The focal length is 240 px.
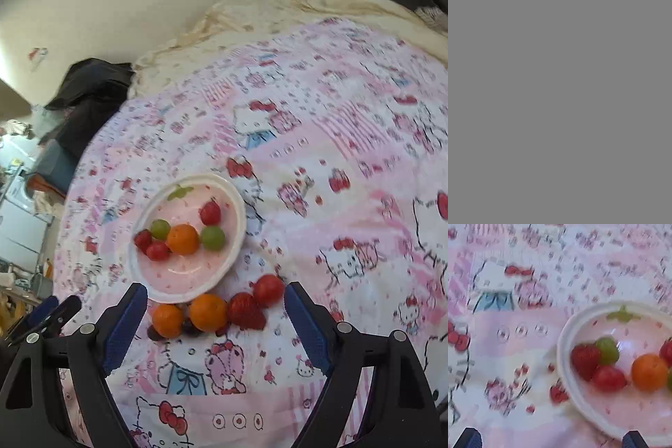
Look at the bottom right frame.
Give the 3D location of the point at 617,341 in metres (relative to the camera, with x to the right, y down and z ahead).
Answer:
(0.074, 0.005, 0.304)

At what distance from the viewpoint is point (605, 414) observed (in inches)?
9.03

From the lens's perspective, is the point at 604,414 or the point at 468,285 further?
the point at 468,285

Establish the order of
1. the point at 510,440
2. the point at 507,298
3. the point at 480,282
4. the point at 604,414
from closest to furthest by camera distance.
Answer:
the point at 510,440 → the point at 604,414 → the point at 507,298 → the point at 480,282

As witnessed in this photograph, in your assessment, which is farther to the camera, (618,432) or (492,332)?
(492,332)

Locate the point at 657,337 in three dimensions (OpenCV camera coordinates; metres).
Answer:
(0.133, -0.001, 0.308)

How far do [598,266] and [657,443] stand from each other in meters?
0.298

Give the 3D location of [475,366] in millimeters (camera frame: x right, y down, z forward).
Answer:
(-89, 31, 242)

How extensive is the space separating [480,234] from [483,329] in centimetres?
24.1

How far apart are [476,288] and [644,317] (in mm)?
233

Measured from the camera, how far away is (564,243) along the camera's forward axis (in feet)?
1.425

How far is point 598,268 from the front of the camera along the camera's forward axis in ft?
1.273

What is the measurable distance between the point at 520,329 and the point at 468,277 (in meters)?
0.127

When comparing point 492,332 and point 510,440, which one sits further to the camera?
point 492,332

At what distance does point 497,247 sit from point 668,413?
0.367 metres

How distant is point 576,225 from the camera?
0.487 meters

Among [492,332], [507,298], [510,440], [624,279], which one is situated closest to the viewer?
[510,440]

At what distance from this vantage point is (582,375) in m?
0.250

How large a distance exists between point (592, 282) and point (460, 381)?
0.230 m

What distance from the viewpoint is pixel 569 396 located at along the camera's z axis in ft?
0.712

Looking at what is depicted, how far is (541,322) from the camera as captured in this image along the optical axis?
287mm

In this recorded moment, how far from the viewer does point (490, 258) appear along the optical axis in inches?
14.50

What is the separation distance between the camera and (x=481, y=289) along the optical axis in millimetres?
314
